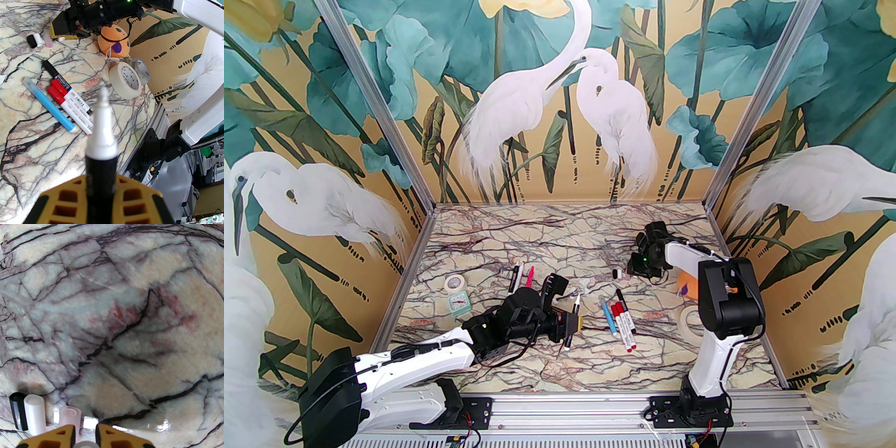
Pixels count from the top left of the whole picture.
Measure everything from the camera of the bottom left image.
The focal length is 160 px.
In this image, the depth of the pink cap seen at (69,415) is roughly 9.4 centimeters.
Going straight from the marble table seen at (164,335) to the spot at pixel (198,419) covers 6.8 centimeters.
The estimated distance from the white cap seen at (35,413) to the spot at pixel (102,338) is 7.1 centimeters.
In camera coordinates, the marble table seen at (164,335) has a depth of 8.9 centimeters.
